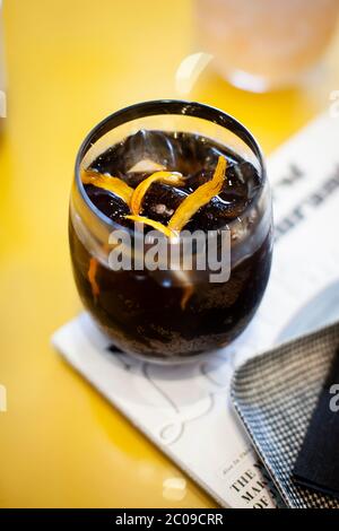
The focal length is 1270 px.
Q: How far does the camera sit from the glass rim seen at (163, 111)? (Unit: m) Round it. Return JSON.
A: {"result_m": 0.53}
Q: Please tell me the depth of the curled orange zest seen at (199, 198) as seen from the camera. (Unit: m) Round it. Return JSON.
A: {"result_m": 0.50}
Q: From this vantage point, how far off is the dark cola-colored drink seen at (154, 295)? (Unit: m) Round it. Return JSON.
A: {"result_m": 0.49}
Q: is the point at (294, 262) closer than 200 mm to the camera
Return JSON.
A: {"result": false}
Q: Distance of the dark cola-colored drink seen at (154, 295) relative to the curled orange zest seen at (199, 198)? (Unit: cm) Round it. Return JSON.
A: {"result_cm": 4}
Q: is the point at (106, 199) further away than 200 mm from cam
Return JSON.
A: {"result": true}
